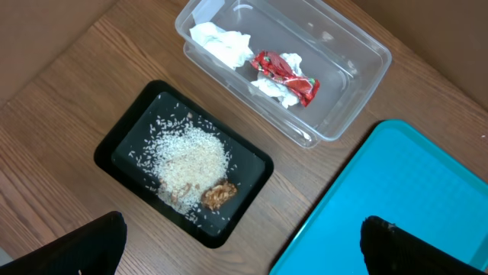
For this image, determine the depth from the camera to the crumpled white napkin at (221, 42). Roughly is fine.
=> 45 cm
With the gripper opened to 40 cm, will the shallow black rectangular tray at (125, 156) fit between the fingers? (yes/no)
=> yes
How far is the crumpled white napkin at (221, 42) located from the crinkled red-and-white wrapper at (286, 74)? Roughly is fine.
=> 13 cm
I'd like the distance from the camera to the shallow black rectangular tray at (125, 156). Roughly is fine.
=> 46 cm
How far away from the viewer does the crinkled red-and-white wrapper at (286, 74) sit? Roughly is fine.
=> 44 cm
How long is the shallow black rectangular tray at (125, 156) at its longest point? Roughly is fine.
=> 28 cm
